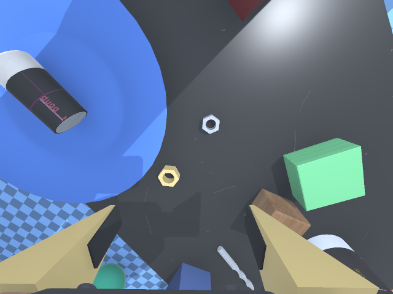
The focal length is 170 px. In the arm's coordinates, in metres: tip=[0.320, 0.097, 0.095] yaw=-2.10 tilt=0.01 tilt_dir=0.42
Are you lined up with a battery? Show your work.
Battery: pixel (39, 91)
Where the gripper would land: (189, 167)
Offset right in the picture ≈ -0.092 m
Offset up in the picture ≈ 0.066 m
Picture right, in the arm's axes = (cos(yaw), sin(yaw)) = (cos(-2.10), sin(-2.10)) = (-0.505, -0.863)
Picture up, in the arm's axes = (-sin(yaw), cos(yaw)) = (0.863, -0.505)
Move = offset right × picture right + offset up × picture up = -0.092 × (-0.505, -0.863) + 0.066 × (0.863, -0.505) = (0.103, 0.046) m
Goal = tip + move = (0.320, 0.097) + (0.103, 0.046) = (0.423, 0.143) m
Length of the move = √(0.103² + 0.046²) = 0.113 m
Lined up (within 0.02 m)? 0.113 ≥ 0.02, so no
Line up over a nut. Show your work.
Nut: pixel (167, 180)
Where the gripper would land: (189, 167)
Offset right in the picture ≈ -0.019 m
Offset up in the picture ≈ -0.011 m
Picture right, in the arm's axes = (cos(yaw), sin(yaw)) = (cos(-2.10), sin(-2.10)) = (-0.505, -0.863)
Picture up, in the arm's axes = (-sin(yaw), cos(yaw)) = (0.863, -0.505)
Move = offset right × picture right + offset up × picture up = -0.019 × (-0.505, -0.863) + (-0.011) × (0.863, -0.505) = (0.000, 0.022) m
Goal = tip + move = (0.320, 0.097) + (0.000, 0.022) = (0.320, 0.119) m
Length of the move = √(0.000² + 0.022²) = 0.022 m
Lined up before the move (within 0.02 m)? 0.022 ≥ 0.02, so no
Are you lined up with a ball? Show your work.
Ball: pixel (110, 276)
Where the gripper would land: (189, 167)
Offset right in the picture ≈ -0.081 m
Offset up in the picture ≈ -0.113 m
Picture right, in the arm's axes = (cos(yaw), sin(yaw)) = (cos(-2.10), sin(-2.10)) = (-0.505, -0.863)
Picture up, in the arm's axes = (-sin(yaw), cos(yaw)) = (0.863, -0.505)
Move = offset right × picture right + offset up × picture up = -0.081 × (-0.505, -0.863) + (-0.113) × (0.863, -0.505) = (-0.057, 0.127) m
Goal = tip + move = (0.320, 0.097) + (-0.057, 0.127) = (0.263, 0.224) m
Length of the move = √((-0.057)² + 0.127²) = 0.139 m
Lined up (within 0.02 m)? 0.139 ≥ 0.02, so no
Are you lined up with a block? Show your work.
Block: pixel (282, 211)
Where the gripper would land: (189, 167)
Offset right in the picture ≈ 0.073 m
Offset up in the picture ≈ -0.023 m
Picture right, in the arm's axes = (cos(yaw), sin(yaw)) = (cos(-2.10), sin(-2.10)) = (-0.505, -0.863)
Picture up, in the arm's axes = (-sin(yaw), cos(yaw)) = (0.863, -0.505)
Move = offset right × picture right + offset up × picture up = 0.073 × (-0.505, -0.863) + (-0.023) × (0.863, -0.505) = (-0.057, -0.051) m
Goal = tip + move = (0.320, 0.097) + (-0.057, -0.051) = (0.263, 0.046) m
Length of the move = √((-0.057)² + (-0.051)²) = 0.076 m
Lined up (within 0.02 m)? 0.076 ≥ 0.02, so no
